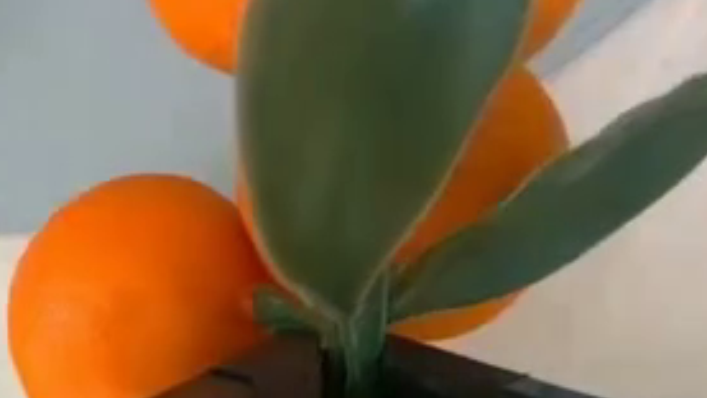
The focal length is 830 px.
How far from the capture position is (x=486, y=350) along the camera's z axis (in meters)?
0.19

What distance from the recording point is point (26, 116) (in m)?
0.19

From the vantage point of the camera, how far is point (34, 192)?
0.611 ft

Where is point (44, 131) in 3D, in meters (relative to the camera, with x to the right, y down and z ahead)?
(-0.073, -0.016, 0.188)

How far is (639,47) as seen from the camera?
19.5cm

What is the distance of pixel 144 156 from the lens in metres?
0.19

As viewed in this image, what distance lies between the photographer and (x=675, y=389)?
19.7cm

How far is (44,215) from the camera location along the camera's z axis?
186 mm

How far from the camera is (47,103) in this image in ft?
0.62

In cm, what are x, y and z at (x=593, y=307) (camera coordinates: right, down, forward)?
(5.4, 2.5, 19.7)

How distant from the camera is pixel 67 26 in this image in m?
0.19
